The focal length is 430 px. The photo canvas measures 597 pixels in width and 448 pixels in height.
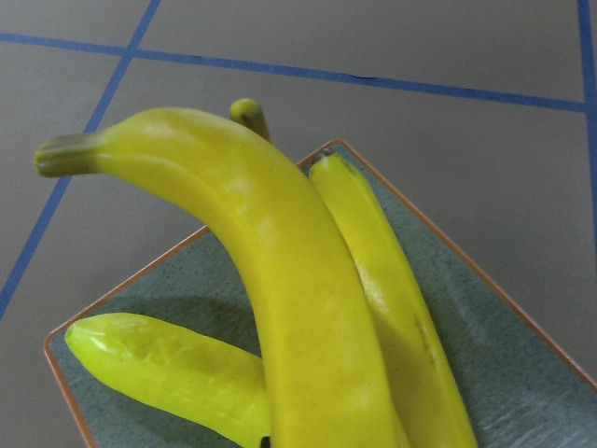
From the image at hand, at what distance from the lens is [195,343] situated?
0.211 meters

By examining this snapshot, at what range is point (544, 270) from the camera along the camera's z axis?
0.965 ft

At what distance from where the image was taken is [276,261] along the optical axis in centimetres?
11.8

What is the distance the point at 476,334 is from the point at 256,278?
0.515ft

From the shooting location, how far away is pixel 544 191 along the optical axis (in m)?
0.318

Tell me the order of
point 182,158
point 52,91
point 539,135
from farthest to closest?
point 52,91, point 539,135, point 182,158

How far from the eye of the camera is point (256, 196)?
12.6cm

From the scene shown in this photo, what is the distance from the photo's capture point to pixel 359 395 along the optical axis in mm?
103

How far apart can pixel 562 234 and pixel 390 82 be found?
0.180m

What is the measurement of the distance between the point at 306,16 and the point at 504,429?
370mm

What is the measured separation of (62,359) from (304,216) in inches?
7.04

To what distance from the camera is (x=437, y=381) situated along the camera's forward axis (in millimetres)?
194

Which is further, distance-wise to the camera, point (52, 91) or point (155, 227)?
point (52, 91)

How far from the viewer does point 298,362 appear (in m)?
0.108

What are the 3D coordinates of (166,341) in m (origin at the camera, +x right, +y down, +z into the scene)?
(-0.064, 0.056, 0.210)

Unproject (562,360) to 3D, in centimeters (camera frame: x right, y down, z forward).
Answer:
(13.6, 6.9, 22.2)

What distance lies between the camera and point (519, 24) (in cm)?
38.7

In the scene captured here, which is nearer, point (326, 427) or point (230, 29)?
point (326, 427)

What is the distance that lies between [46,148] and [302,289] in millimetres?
122

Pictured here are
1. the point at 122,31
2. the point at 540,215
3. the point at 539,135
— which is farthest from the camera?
the point at 122,31

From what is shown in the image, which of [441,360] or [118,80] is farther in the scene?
[118,80]

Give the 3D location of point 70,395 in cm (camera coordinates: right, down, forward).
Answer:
(-11.7, 8.7, 22.1)

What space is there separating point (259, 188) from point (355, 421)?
67 millimetres
